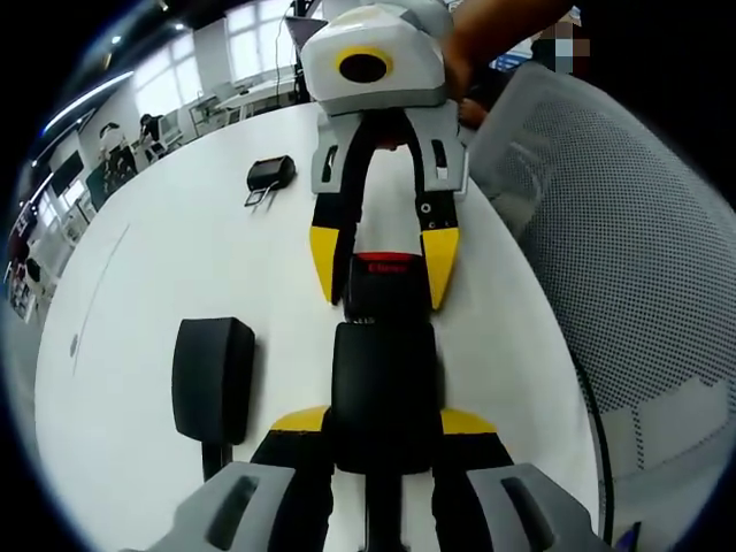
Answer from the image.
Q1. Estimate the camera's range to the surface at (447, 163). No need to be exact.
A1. ~13 cm

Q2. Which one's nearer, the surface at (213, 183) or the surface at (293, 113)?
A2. The surface at (213, 183)

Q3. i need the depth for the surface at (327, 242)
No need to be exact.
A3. ~15 cm

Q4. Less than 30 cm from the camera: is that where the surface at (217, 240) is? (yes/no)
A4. Yes

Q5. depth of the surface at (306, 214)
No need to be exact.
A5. ~21 cm

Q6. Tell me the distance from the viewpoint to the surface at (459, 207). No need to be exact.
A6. ~22 cm

